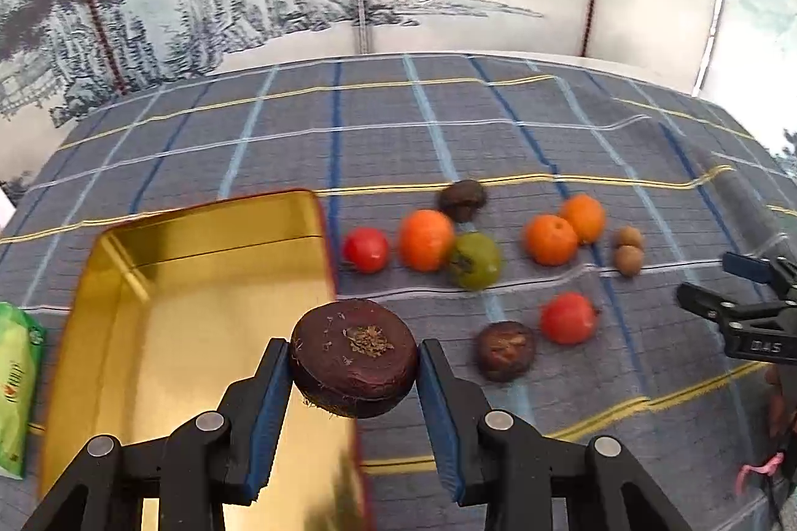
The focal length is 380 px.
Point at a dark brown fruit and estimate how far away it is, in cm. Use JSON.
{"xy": [352, 352], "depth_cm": 10.3}
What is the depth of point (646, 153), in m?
0.339
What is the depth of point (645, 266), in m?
0.240
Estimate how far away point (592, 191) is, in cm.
30.0
